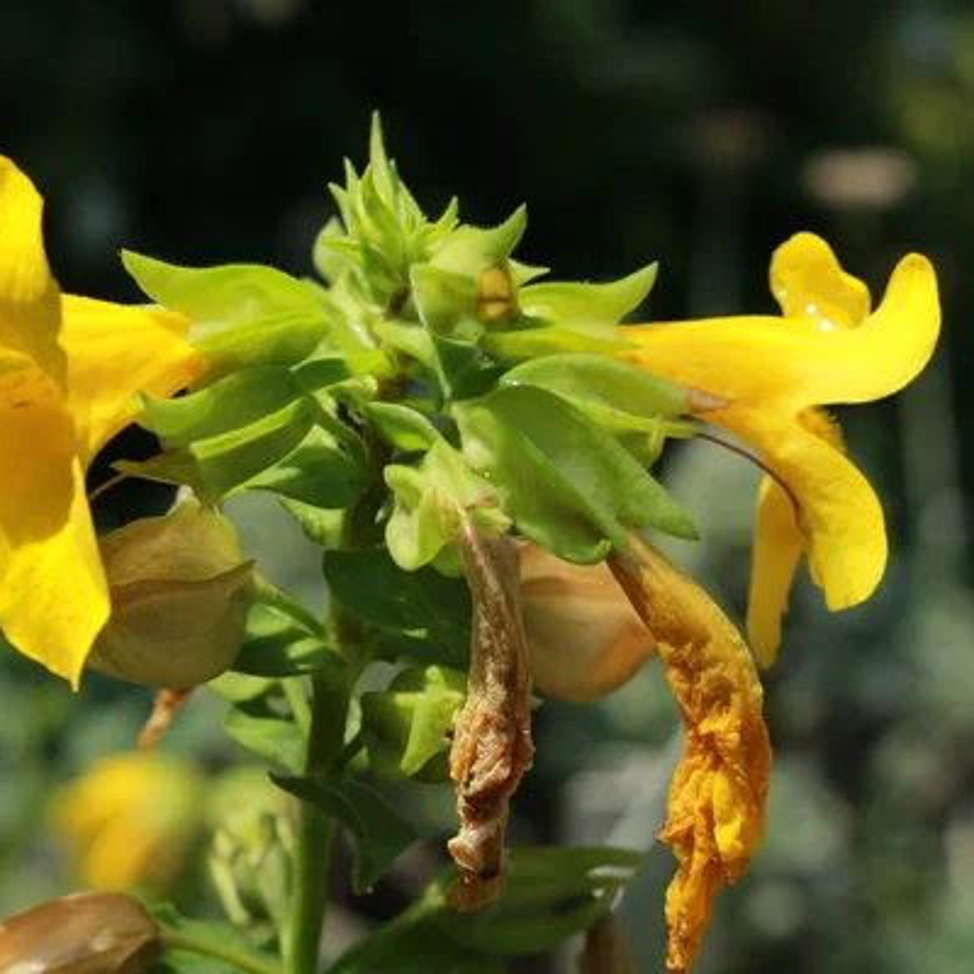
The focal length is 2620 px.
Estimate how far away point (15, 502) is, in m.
0.158
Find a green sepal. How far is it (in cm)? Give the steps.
Position in the image: (563, 473)
Endpoints: (456, 405), (695, 536)
Apparent size = √((695 - 456)² + (536 - 405)²) = 273 px
Physical size ≈ 1.6 cm
Depth = focal length · physical size / apparent size = 2620 · 1.6 / 273 = 15.4 cm
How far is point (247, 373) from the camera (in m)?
0.163
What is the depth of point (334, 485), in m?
0.165
